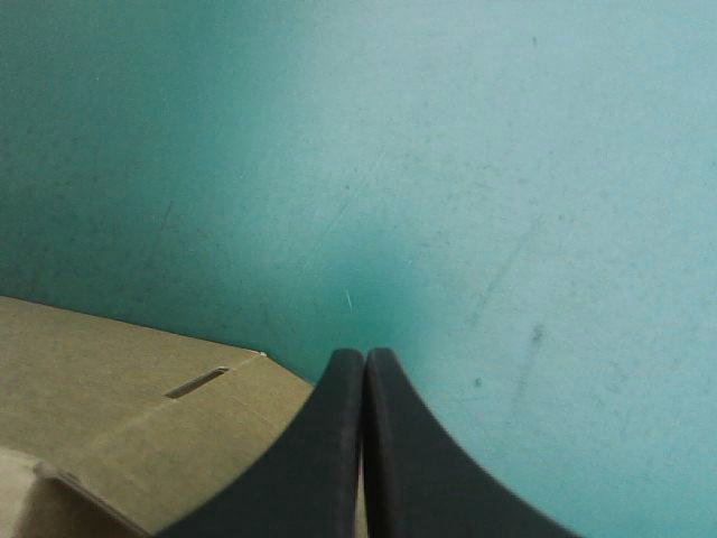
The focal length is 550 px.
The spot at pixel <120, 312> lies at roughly 28 centimeters from the camera.
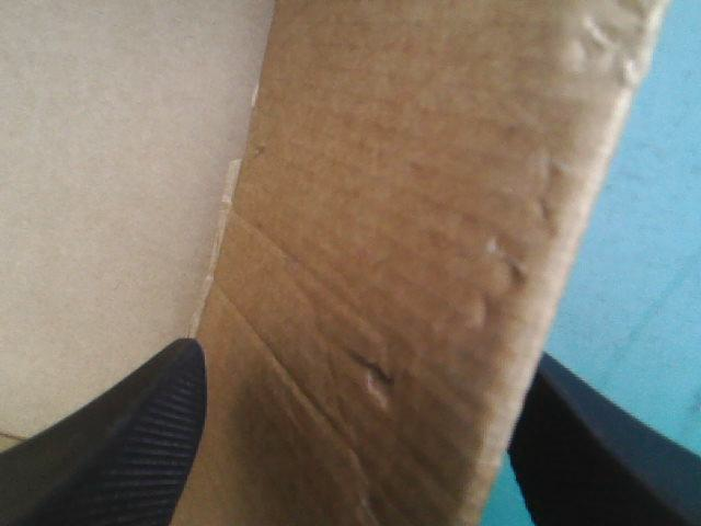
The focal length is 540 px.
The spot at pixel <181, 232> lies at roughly 17 centimeters from the camera.
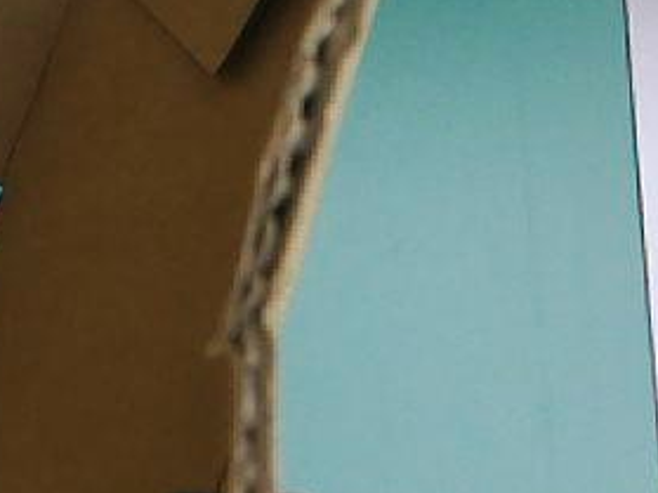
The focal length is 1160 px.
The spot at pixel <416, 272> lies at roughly 34 centimeters from the camera.
